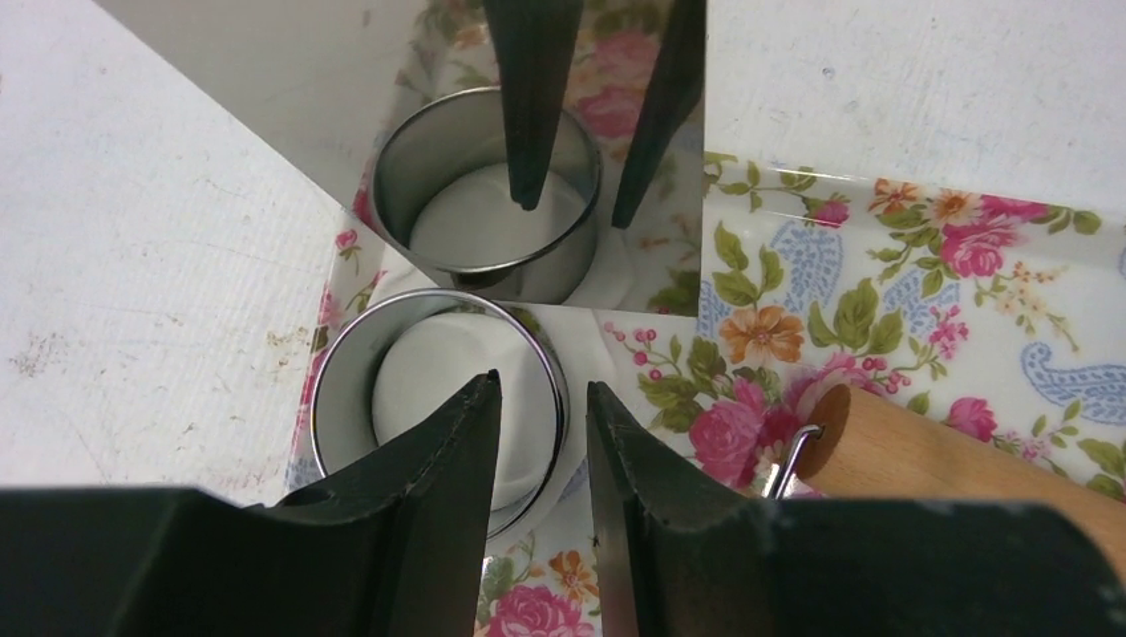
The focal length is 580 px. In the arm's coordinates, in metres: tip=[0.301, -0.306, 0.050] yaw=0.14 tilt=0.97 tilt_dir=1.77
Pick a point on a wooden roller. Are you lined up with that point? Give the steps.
Wooden roller: at (884, 454)
Spot straight below the gripper: (549, 388)
Gap right in the picture ~ 0.089 m
Gap up in the picture ~ -0.016 m
Picture right, in the arm's axes = (cos(yaw), sin(yaw)) = (cos(0.14), sin(0.14)) = (0.990, 0.140)
Picture up, in the arm's axes = (-sin(yaw), cos(yaw)) = (-0.140, 0.990)
Move = gap right * picture right + gap up * picture up = 0.089 * (0.990, 0.140) + (-0.016) * (-0.140, 0.990) = (0.090, -0.003) m
Goal = tip + move = (0.301, -0.306) + (0.090, -0.003) = (0.391, -0.309) m
Distance to move = sqrt(0.090**2 + (-0.003)**2) = 0.090 m
Lined up (within 0.02 m)? 0.090 >= 0.02, so no
